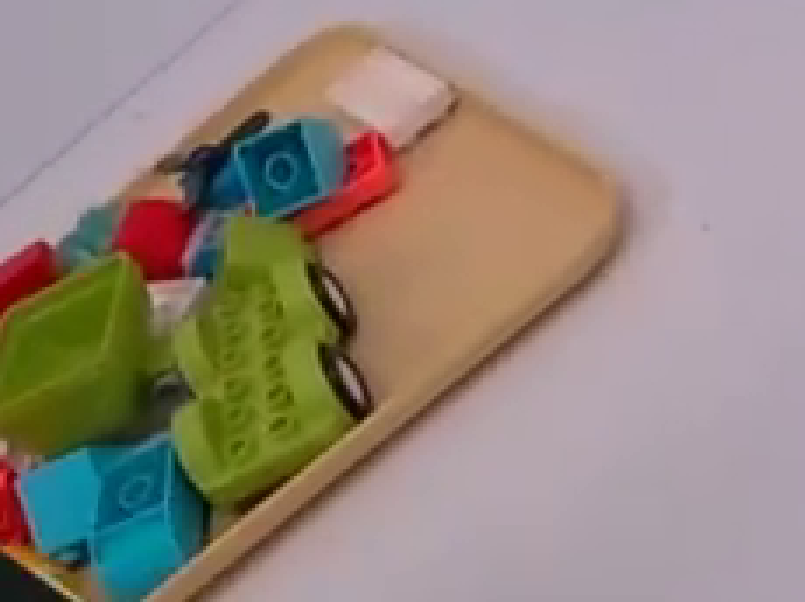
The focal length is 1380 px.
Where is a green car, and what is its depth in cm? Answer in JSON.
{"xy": [267, 383], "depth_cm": 44.9}
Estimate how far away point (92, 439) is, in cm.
48.9
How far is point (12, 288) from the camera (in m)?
0.59
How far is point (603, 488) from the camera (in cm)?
37.1
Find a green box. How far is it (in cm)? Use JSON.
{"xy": [71, 362], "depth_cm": 49.9}
